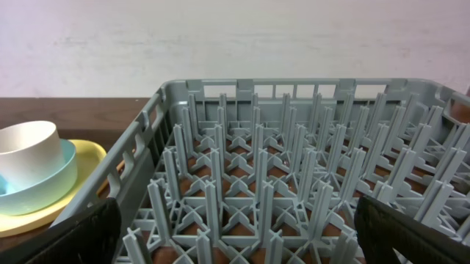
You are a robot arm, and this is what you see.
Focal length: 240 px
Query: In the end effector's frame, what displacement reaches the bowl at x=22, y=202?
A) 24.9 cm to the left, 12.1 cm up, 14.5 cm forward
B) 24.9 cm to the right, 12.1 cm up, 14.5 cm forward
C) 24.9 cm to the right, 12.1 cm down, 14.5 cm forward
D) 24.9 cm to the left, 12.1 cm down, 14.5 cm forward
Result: D) 24.9 cm to the left, 12.1 cm down, 14.5 cm forward
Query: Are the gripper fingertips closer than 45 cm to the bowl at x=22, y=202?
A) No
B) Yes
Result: B) Yes
